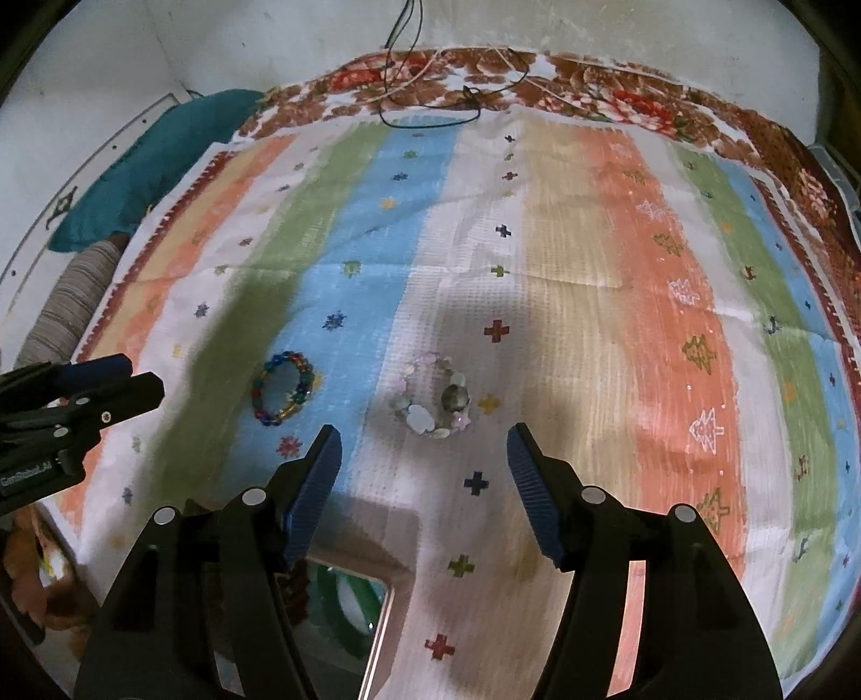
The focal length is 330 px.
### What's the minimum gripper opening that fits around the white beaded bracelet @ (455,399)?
Around 5.3 centimetres

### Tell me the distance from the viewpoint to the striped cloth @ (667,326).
Around 23.4 centimetres

